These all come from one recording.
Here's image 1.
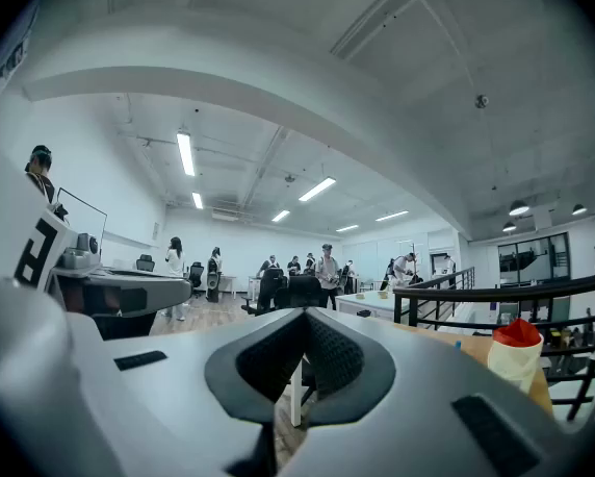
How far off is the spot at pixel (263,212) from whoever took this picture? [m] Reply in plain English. Along the camera's viewing axis, the spot at pixel (263,212) is 6.21m out.
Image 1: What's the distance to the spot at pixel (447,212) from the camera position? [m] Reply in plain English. The spot at pixel (447,212) is at a depth of 2.24m.
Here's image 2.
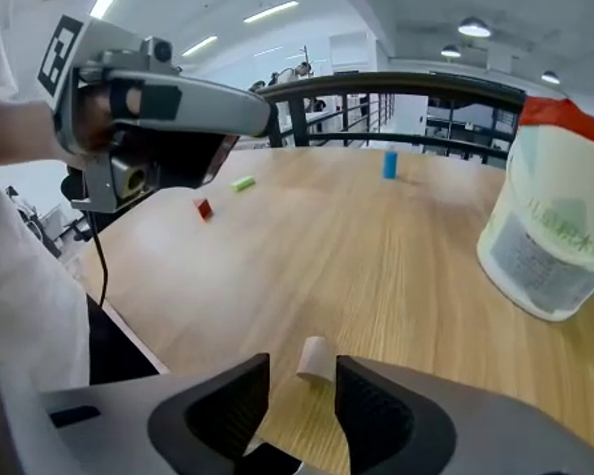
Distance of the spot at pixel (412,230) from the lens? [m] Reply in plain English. The distance from the camera to the spot at pixel (412,230) is 0.29m.
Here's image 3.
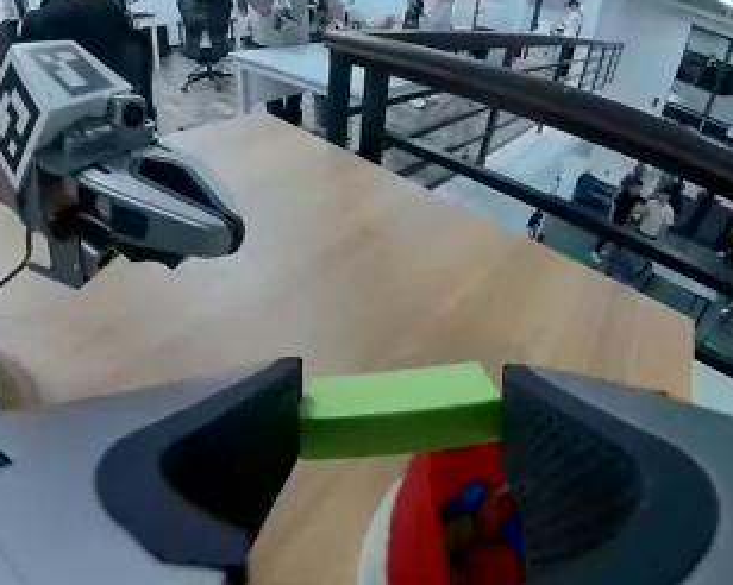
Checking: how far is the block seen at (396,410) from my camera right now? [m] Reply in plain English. Relative to the camera, the block seen at (396,410) sits at a depth of 0.10m.
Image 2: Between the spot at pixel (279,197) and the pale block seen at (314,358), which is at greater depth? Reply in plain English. Between the spot at pixel (279,197) and the pale block seen at (314,358), the one lying at greater depth is the spot at pixel (279,197).
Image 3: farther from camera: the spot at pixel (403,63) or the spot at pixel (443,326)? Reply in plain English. Seen from the camera, of the spot at pixel (403,63) and the spot at pixel (443,326) the further one is the spot at pixel (403,63).
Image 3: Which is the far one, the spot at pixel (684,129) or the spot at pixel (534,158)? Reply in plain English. Of the two, the spot at pixel (684,129) and the spot at pixel (534,158), the farther is the spot at pixel (534,158).
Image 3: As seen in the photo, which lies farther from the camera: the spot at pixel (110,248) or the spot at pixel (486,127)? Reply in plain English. Of the spot at pixel (110,248) and the spot at pixel (486,127), the more distant from the viewpoint is the spot at pixel (486,127).
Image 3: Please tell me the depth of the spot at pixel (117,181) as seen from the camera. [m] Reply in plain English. The spot at pixel (117,181) is at a depth of 0.19m.
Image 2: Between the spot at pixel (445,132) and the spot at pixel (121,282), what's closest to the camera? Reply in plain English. Between the spot at pixel (445,132) and the spot at pixel (121,282), the one more in the foreground is the spot at pixel (121,282).
